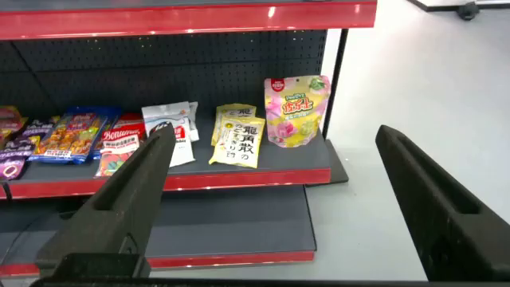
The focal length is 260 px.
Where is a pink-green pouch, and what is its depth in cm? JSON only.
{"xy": [296, 110], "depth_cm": 70.6}
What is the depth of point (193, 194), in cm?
112.1
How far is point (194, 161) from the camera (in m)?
0.733
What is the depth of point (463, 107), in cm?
178.2
